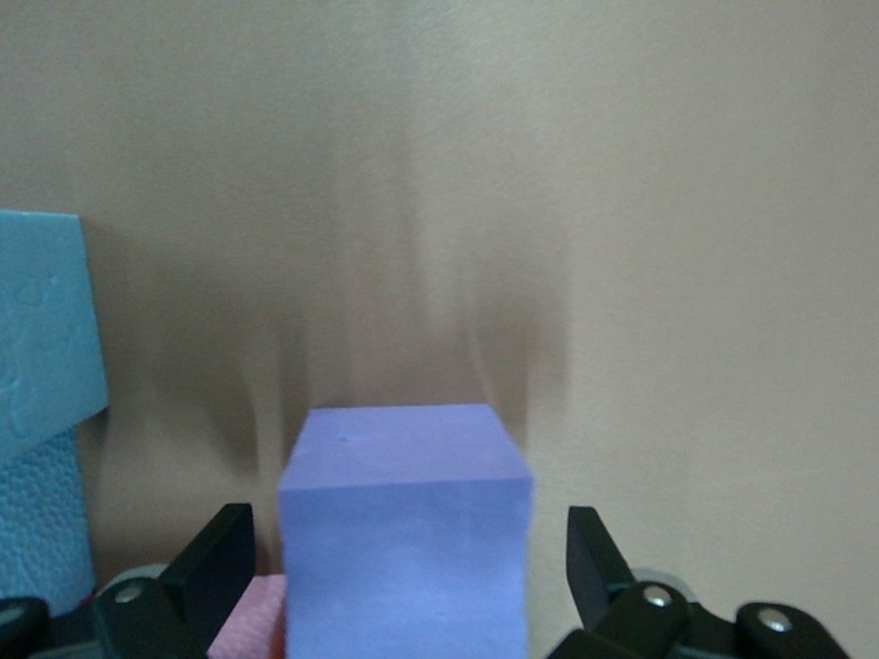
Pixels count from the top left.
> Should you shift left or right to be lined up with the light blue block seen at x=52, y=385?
left
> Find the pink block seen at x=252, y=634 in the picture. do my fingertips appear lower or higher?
Higher
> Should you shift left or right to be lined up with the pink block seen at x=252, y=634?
left
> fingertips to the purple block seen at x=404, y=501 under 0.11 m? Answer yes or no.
Yes
